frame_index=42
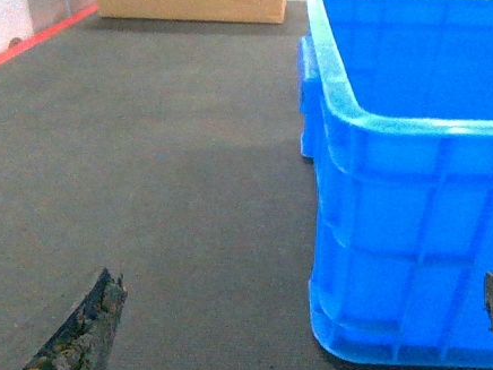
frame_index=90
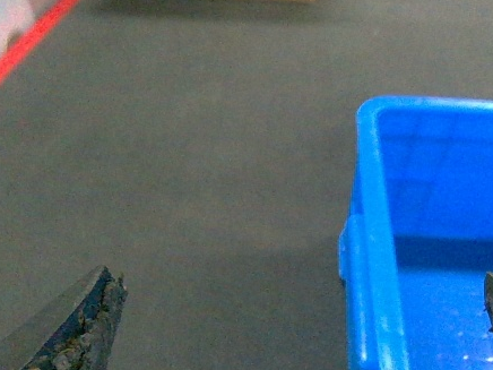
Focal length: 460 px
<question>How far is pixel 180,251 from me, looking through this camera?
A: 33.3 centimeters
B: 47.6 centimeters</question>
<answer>B: 47.6 centimeters</answer>
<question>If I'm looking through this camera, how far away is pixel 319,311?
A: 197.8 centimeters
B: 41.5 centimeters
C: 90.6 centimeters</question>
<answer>B: 41.5 centimeters</answer>
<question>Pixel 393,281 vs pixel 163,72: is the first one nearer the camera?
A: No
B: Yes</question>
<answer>B: Yes</answer>
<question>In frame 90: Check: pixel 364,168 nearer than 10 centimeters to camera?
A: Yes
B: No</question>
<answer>B: No</answer>
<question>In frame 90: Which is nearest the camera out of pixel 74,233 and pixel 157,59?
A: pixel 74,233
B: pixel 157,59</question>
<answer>A: pixel 74,233</answer>
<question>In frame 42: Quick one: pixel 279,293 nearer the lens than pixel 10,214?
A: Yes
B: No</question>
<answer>A: Yes</answer>
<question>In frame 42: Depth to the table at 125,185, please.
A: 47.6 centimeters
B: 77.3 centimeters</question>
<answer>A: 47.6 centimeters</answer>
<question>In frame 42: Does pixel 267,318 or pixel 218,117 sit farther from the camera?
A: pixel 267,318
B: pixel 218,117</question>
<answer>B: pixel 218,117</answer>
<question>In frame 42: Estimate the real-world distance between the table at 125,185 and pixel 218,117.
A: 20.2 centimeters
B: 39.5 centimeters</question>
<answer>A: 20.2 centimeters</answer>
